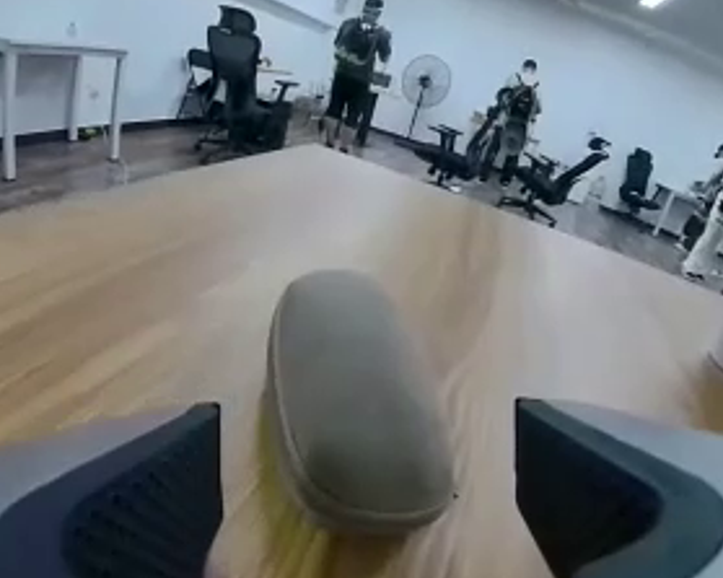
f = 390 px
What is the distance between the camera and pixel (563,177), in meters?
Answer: 3.12 m.
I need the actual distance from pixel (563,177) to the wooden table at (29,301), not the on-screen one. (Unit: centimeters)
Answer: 368 cm.
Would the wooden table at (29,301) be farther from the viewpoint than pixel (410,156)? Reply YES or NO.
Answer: NO.
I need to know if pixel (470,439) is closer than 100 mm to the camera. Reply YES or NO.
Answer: NO.
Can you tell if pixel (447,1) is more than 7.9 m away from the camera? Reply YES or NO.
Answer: NO.
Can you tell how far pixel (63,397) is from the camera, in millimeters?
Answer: 173 mm.
